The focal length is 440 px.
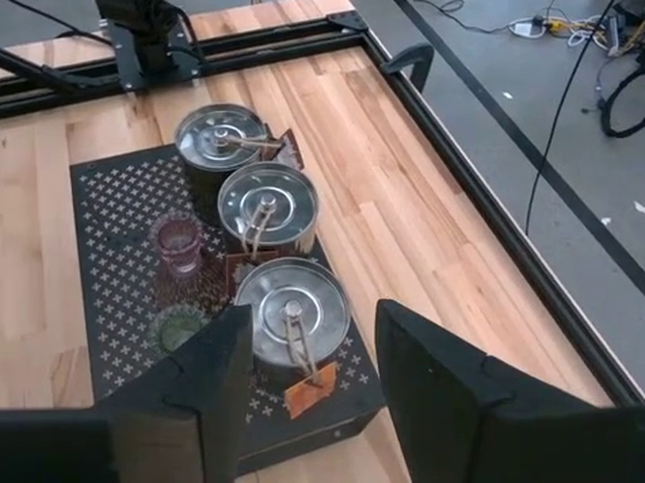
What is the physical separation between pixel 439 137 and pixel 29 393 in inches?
25.06

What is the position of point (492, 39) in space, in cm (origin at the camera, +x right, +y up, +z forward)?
(87.3, 104.7, 236.4)

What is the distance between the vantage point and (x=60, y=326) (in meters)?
0.477

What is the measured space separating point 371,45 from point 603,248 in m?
1.349

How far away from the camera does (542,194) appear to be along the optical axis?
5.942ft

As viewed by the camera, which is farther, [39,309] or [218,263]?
[39,309]

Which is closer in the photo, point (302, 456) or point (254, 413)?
point (254, 413)

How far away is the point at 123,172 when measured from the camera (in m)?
0.435

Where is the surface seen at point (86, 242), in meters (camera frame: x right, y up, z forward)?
(-0.221, -0.001, 0.387)

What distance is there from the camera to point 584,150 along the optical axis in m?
1.964

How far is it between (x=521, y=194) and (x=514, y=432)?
75.20 inches

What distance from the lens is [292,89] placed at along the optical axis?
0.732 metres

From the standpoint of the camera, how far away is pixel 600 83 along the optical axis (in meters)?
2.226

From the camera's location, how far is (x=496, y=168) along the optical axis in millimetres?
1865

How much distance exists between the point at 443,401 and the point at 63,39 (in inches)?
36.26

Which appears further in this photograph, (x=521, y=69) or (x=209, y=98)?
(x=521, y=69)

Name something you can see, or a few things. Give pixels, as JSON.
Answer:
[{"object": "pink glass holder", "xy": [178, 245]}, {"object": "olive-green glass holder", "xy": [176, 328]}]

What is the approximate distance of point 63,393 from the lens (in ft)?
1.446
